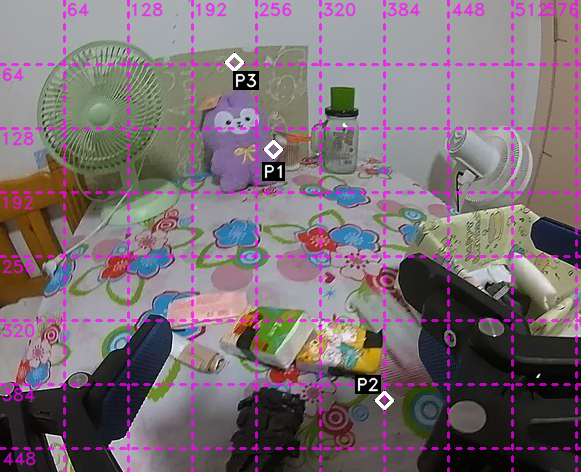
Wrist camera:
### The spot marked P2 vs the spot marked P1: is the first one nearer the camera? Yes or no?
yes

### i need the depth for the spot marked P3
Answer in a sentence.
The camera is separated from the spot marked P3 by 57.0 cm.

